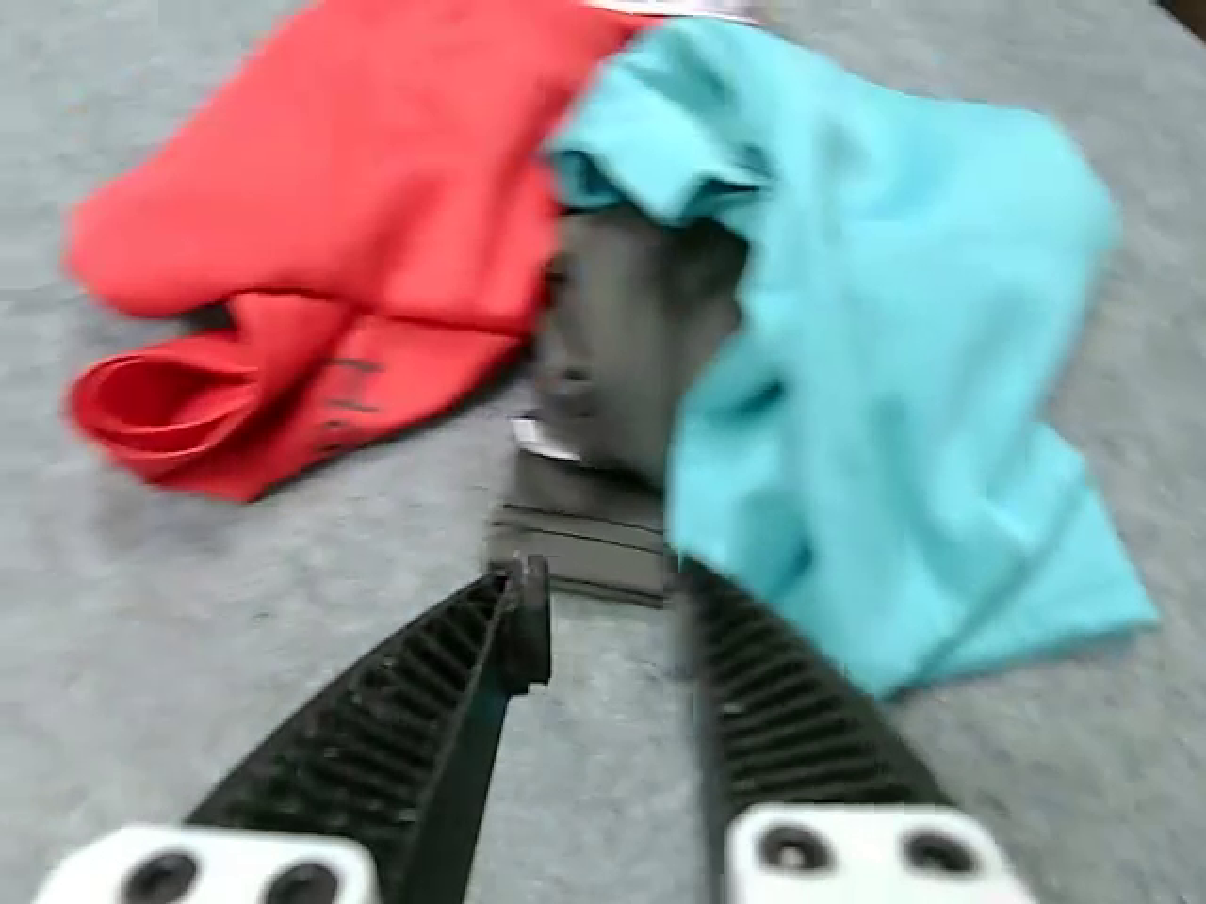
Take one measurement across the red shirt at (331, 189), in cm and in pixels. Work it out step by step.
True span ≈ 12.6 cm
Edge pixels: (233, 79), (492, 368)
Span in the image = √((492 − 233)² + (368 − 79)²) = 388 px
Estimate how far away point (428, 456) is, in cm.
26.3
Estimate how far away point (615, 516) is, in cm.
24.6
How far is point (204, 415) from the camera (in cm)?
23.6
